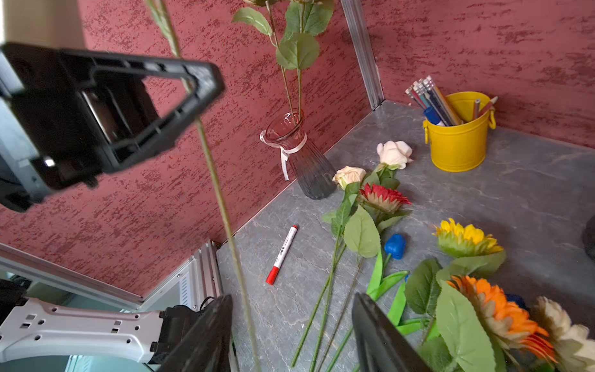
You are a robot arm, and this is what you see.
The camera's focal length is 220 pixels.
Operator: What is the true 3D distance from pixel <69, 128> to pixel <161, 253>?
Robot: 0.66 m
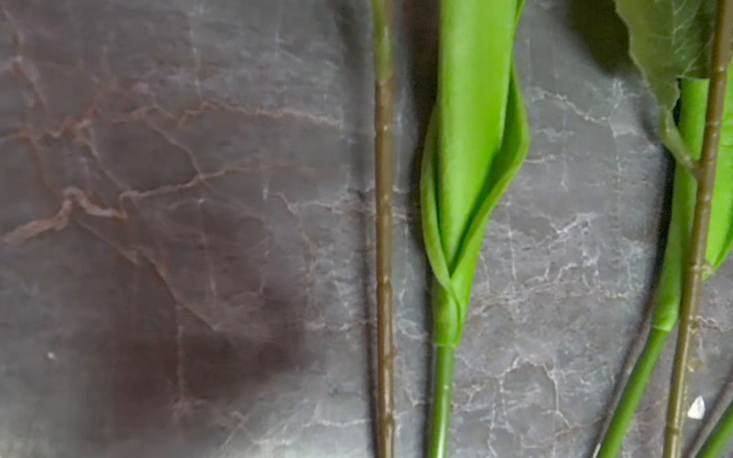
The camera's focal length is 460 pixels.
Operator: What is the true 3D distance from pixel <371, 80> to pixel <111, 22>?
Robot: 0.07 m
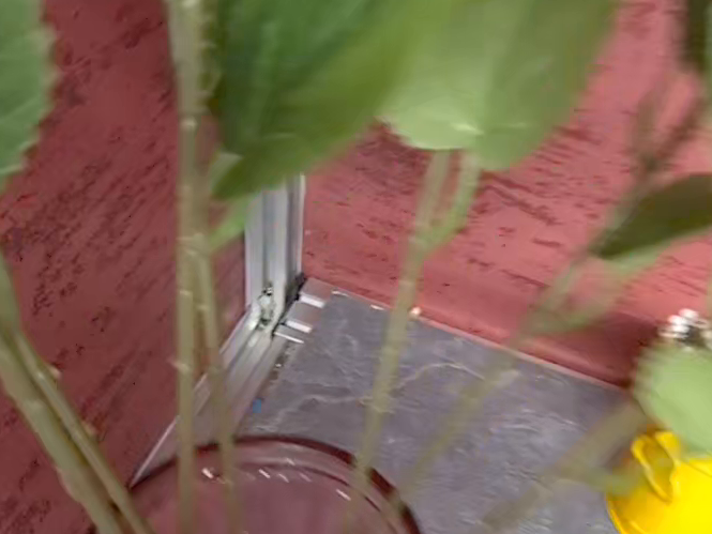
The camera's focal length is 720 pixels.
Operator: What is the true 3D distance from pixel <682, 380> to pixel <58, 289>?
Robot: 0.33 m
